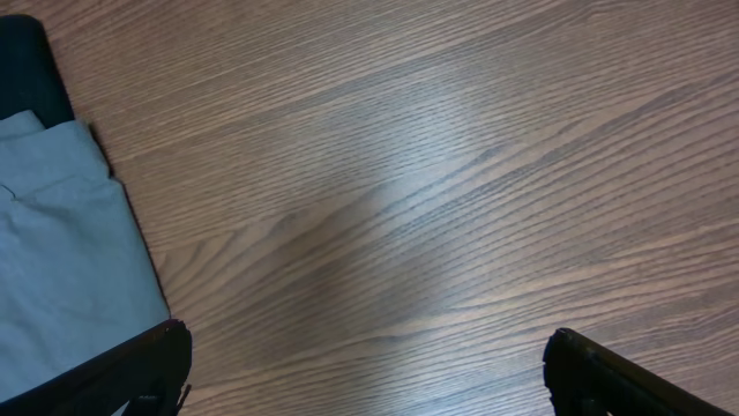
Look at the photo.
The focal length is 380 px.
Q1. Judging by depth only, is the spot at (570, 386) nearer to the viewer than the spot at (224, 177)?
A: Yes B: No
A1. A

